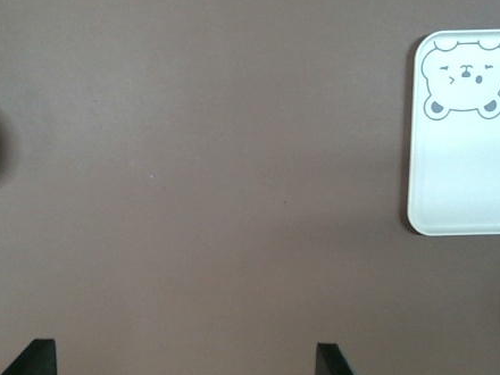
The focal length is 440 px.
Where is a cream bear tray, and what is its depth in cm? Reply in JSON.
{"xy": [492, 118], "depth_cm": 57.7}
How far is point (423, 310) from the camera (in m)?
0.624
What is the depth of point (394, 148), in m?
0.588
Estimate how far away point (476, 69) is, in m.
0.567
